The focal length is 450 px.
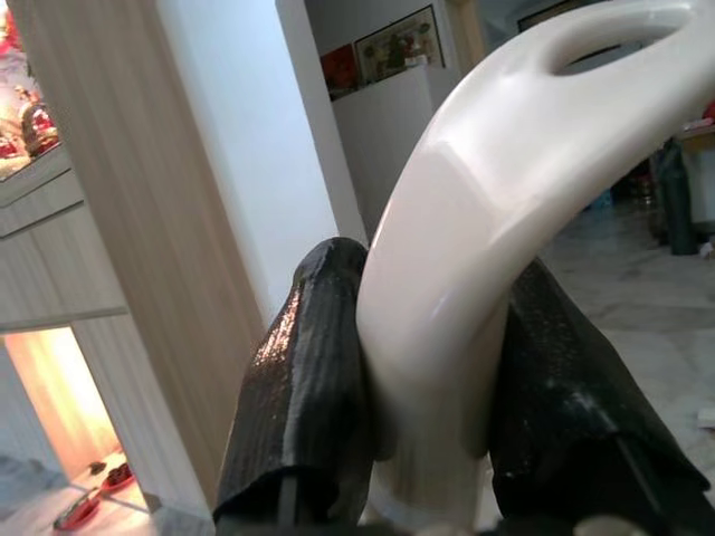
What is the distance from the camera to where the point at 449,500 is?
0.073m

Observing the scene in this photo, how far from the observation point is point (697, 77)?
0.069 meters

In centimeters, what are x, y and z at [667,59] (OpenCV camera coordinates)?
(4.9, -3.2, 7.1)

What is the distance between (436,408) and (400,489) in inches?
0.76

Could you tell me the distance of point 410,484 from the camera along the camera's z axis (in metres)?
0.073

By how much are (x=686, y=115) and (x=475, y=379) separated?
0.055 metres

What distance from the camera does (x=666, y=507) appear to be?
0.260 feet

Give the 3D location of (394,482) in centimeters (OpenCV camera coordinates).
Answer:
(0.6, 3.6, 7.4)

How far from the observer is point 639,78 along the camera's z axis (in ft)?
0.238

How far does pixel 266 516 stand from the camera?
3.14 inches

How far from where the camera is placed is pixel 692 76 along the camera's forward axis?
0.226 feet

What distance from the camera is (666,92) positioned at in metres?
0.070
